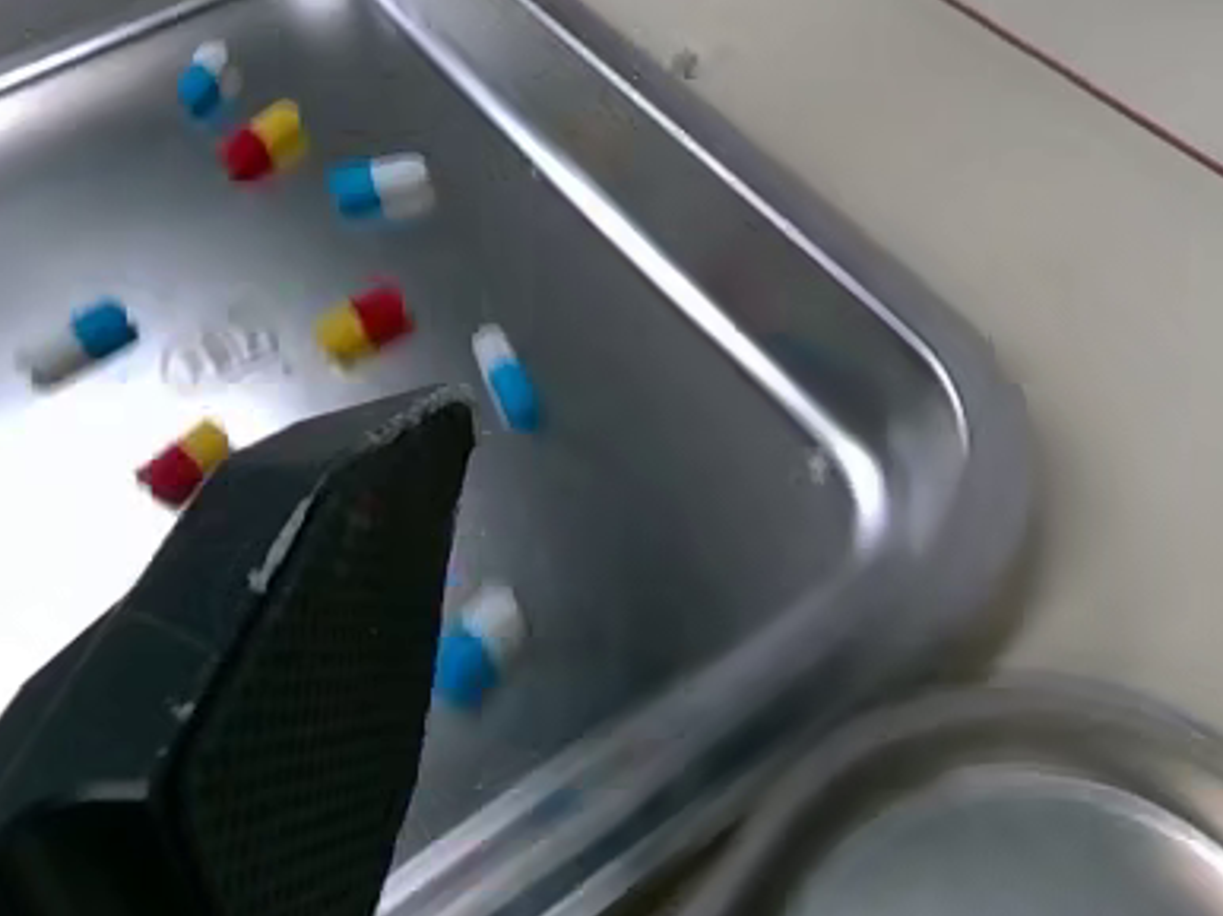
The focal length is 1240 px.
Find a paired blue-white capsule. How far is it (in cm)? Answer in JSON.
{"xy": [480, 648], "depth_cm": 20.7}
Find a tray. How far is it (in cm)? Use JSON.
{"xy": [761, 505], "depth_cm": 22.8}
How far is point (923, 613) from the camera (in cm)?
18.9
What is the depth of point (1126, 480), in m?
0.223
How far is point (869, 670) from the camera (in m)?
0.183
